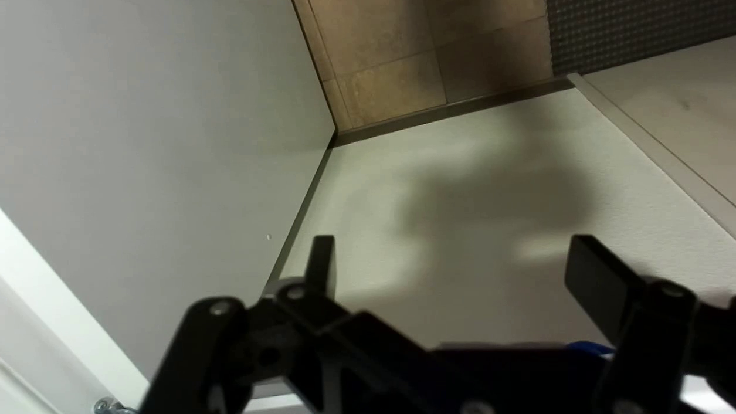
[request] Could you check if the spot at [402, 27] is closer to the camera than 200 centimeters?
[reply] Yes
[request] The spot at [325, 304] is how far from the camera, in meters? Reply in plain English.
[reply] The spot at [325, 304] has a depth from the camera of 0.111 meters.
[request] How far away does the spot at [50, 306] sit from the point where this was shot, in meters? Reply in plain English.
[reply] Seen from the camera, the spot at [50, 306] lies at a depth of 0.462 meters.
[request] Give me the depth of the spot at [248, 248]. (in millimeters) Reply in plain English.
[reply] The range from the camera to the spot at [248, 248] is 791 millimeters.
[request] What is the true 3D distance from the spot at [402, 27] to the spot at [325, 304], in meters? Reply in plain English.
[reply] Taking depth into account, the spot at [402, 27] and the spot at [325, 304] are 1.425 meters apart.
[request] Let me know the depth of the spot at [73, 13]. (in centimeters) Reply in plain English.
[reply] The z-distance from the camera to the spot at [73, 13] is 50.8 centimeters.
